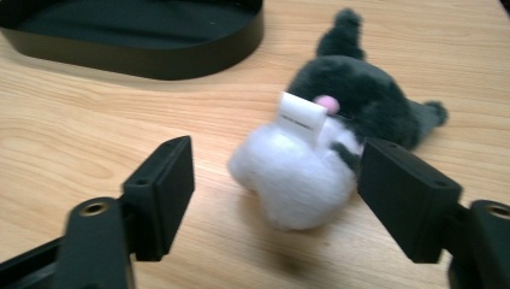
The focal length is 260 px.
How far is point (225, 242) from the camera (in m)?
0.134
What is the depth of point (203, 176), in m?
0.160
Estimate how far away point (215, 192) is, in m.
0.153
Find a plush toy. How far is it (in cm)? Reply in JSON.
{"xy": [298, 171], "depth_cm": 11.0}
